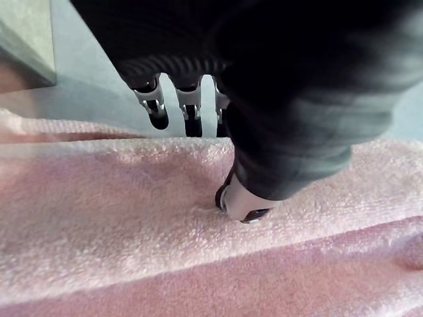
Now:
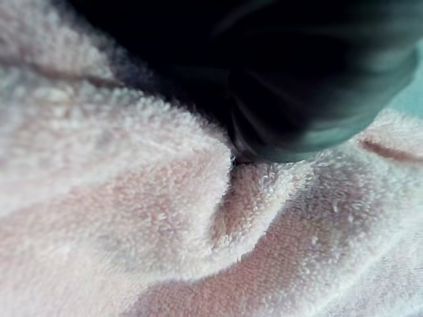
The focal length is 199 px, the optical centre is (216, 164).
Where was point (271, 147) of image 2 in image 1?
moved
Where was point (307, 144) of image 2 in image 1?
moved
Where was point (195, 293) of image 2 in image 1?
out of view
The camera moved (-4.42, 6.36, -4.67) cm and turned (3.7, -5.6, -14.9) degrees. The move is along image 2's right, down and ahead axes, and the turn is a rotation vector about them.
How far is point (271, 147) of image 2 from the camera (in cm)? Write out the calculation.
Match in image 1: it moved, so can't triangulate
Estimated depth: about 7.5 cm
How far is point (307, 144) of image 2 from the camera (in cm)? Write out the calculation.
Match in image 1: it moved, so can't triangulate
Estimated depth: about 7.2 cm
